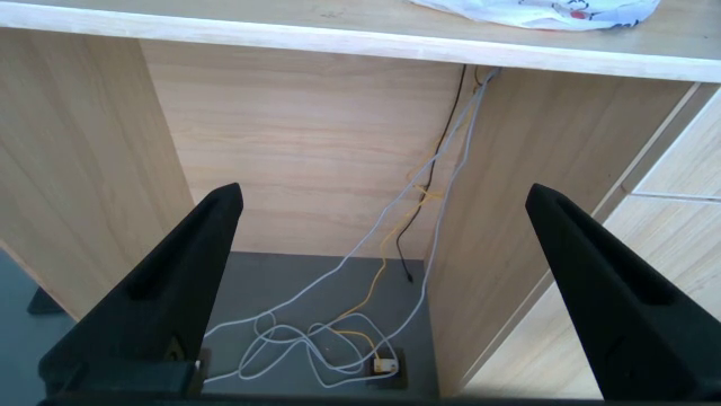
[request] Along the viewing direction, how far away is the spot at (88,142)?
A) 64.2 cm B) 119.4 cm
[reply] A)
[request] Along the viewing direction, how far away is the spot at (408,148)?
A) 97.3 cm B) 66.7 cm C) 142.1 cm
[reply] A)
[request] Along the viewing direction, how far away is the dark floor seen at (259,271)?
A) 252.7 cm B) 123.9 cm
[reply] B)
